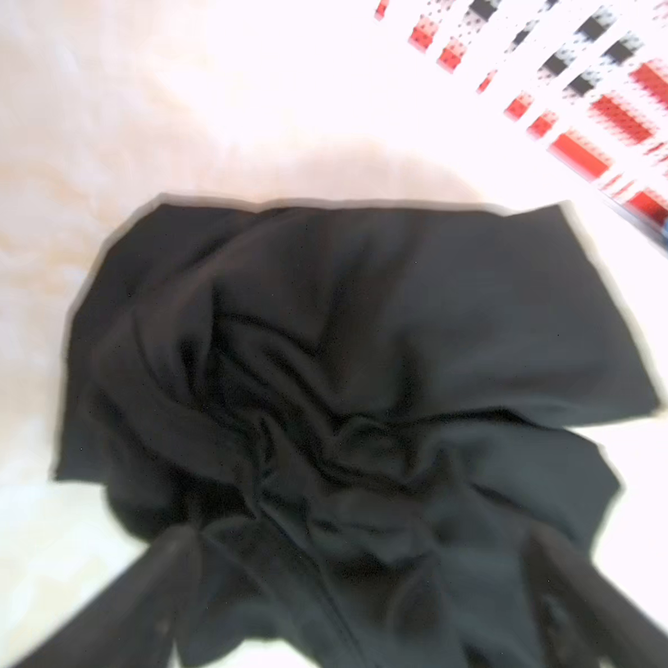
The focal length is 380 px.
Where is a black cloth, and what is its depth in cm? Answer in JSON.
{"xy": [334, 377], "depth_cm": 13.0}
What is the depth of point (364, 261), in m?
0.135
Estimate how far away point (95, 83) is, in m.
0.193
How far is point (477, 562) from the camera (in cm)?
13.9
